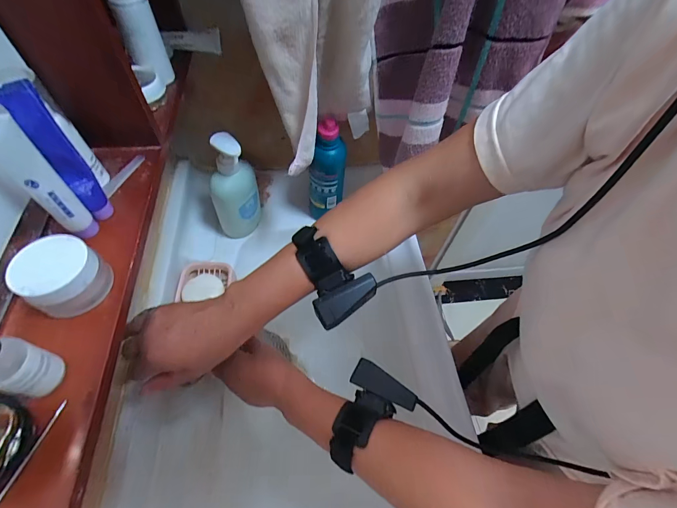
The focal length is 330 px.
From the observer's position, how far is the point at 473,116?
46.5 cm

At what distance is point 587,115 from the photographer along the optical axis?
8.68 inches

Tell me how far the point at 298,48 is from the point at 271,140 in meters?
0.313

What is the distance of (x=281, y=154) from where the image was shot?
0.714 m

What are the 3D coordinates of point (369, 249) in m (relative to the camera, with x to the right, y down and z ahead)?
(0.032, -0.005, 0.347)

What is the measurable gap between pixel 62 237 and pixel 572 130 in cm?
38.2

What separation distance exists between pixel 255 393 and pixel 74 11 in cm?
39.1

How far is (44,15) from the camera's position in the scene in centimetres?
26.6

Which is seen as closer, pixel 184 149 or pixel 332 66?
pixel 332 66

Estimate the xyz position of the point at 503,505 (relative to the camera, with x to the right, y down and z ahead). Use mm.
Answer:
(116, 177, 232)

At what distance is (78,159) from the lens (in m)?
0.267

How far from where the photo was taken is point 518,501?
232mm

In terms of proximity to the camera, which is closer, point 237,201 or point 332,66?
point 332,66

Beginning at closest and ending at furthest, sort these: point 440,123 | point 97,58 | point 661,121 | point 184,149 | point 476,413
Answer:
point 661,121
point 97,58
point 440,123
point 184,149
point 476,413

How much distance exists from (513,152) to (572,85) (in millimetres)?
54

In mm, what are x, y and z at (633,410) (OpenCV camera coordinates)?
(182, 97, 204)

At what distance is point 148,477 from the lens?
0.432 meters

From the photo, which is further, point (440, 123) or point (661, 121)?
point (440, 123)

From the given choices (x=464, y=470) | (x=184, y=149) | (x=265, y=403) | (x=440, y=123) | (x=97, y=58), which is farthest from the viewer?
(x=184, y=149)

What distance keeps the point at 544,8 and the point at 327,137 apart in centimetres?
30.5

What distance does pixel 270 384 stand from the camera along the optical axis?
0.361 metres

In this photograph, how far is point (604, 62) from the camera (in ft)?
0.671

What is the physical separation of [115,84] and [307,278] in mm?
258
